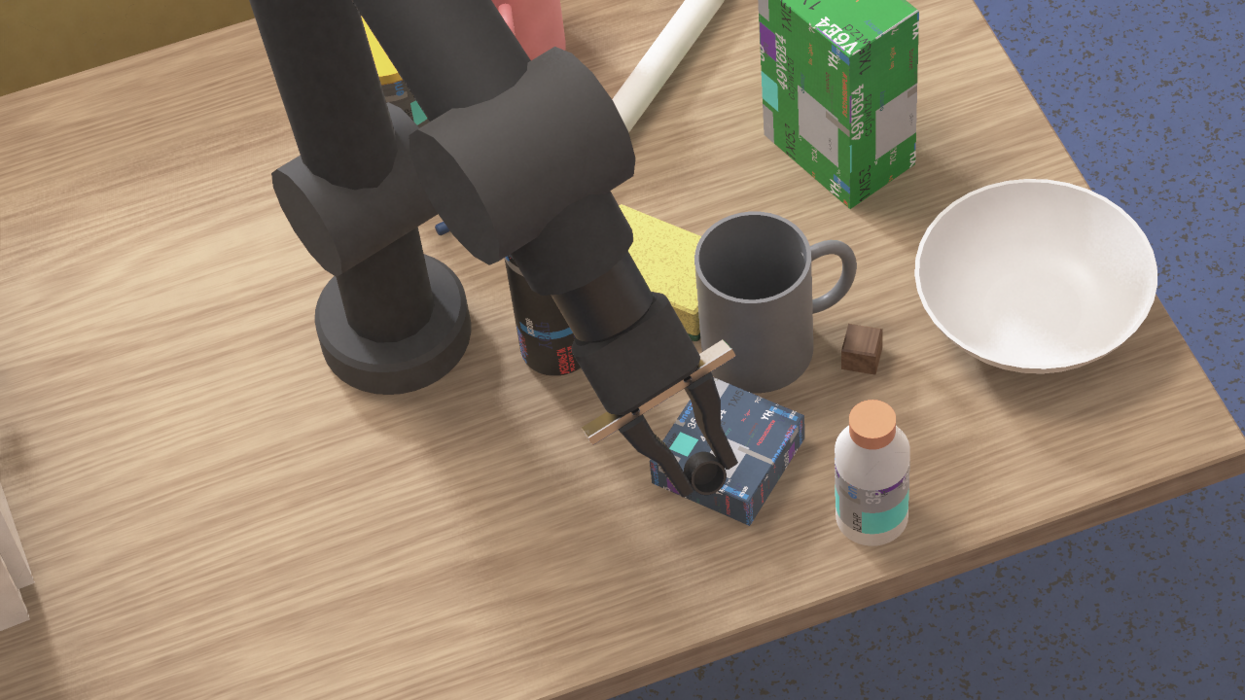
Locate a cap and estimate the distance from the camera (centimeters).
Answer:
[705,472], 152.9 centimeters

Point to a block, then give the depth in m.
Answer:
(862, 349), 1.857 m

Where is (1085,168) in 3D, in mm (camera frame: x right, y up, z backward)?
(526, 206, -3037)

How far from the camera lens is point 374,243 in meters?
1.768

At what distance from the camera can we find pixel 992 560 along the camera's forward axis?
1807 millimetres

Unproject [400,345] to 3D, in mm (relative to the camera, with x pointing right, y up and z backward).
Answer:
(-156, 3, -1875)

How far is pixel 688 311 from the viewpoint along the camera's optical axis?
1.876 meters

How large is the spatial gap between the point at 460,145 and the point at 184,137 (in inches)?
28.25

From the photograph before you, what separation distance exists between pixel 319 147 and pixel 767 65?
37.9 cm

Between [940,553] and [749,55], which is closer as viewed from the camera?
[940,553]

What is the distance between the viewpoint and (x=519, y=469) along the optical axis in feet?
6.063

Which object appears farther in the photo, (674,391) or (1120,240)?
(1120,240)

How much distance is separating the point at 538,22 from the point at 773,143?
19.9 cm

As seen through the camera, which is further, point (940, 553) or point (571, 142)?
point (940, 553)

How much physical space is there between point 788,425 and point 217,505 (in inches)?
15.66

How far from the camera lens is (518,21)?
2.000 m

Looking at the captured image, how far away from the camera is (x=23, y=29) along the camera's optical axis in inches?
87.45

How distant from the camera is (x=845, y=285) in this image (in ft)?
6.132

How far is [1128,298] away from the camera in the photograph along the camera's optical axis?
186.9 centimetres
